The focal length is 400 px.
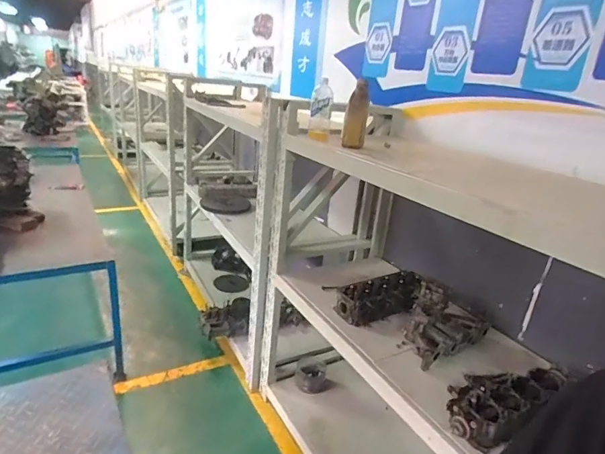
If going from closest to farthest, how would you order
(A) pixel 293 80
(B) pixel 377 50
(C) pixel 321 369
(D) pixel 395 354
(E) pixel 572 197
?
(E) pixel 572 197, (D) pixel 395 354, (B) pixel 377 50, (C) pixel 321 369, (A) pixel 293 80

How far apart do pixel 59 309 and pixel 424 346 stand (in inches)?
84.80

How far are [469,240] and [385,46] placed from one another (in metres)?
0.959

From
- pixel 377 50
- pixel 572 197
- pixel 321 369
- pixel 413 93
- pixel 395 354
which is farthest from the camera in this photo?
pixel 321 369

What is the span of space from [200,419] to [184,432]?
0.359ft

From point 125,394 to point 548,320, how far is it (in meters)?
1.888

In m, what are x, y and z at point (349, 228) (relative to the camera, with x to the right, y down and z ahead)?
(0.255, 0.006, 2.193)

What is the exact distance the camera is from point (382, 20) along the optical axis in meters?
1.752

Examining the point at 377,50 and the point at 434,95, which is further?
the point at 377,50

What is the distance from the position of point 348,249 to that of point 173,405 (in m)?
1.169

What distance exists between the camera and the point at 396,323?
1540mm

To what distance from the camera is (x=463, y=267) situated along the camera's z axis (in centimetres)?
173.3

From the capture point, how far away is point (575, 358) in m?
1.333

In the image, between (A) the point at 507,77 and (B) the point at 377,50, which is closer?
(A) the point at 507,77

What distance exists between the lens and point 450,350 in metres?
1.306

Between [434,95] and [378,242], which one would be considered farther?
[378,242]

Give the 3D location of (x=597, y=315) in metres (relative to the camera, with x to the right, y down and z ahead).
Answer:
(0.926, 0.278, 1.269)

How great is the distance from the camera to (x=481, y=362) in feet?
4.476

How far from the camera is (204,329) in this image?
7.779 ft

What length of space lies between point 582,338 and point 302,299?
974 mm

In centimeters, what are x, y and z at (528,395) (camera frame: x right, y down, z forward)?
(64.4, 48.2, 115.2)

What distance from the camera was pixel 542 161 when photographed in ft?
4.174

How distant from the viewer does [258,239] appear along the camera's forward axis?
6.137ft
